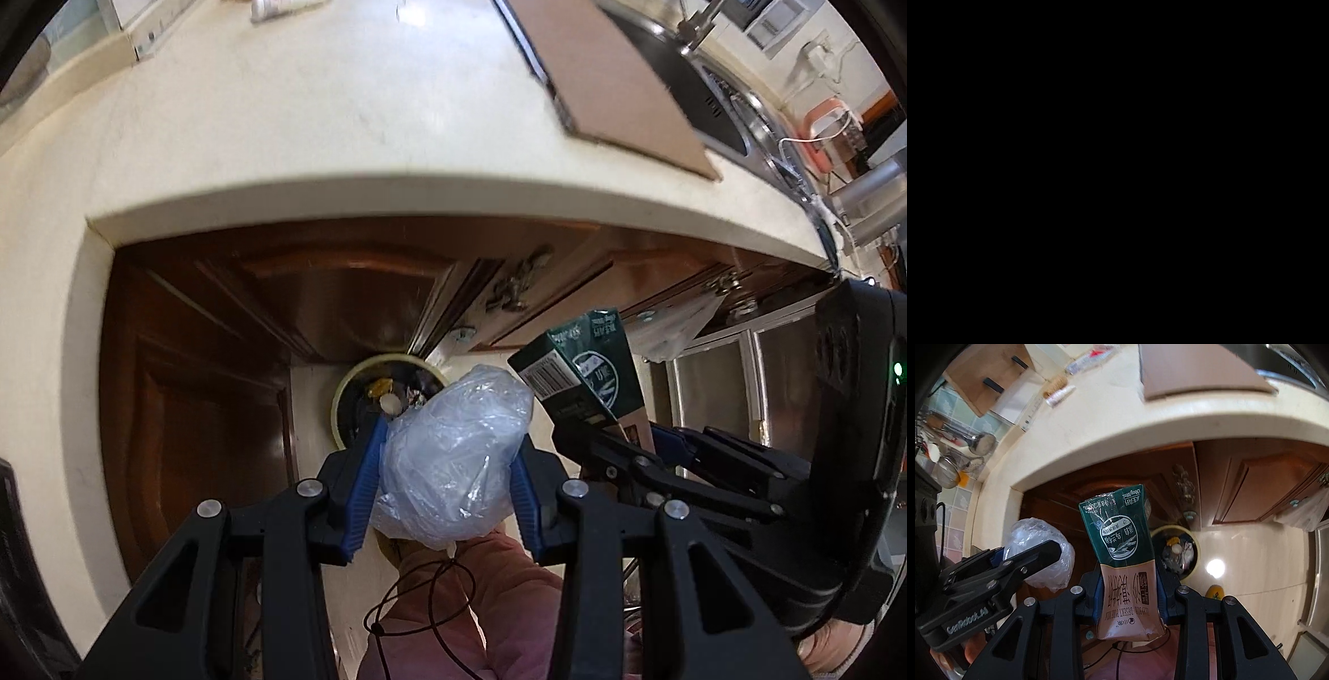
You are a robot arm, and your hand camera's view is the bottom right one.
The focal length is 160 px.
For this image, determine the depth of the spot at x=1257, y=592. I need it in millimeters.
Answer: about 549 mm
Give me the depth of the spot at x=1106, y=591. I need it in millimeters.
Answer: about 91 mm
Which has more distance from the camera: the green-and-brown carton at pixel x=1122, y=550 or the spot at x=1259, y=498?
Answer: the spot at x=1259, y=498
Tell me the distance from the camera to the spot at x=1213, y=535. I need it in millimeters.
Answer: about 720 mm
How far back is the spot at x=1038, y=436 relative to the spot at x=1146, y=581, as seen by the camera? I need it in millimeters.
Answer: about 155 mm
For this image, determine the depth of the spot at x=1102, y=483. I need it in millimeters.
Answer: about 289 mm
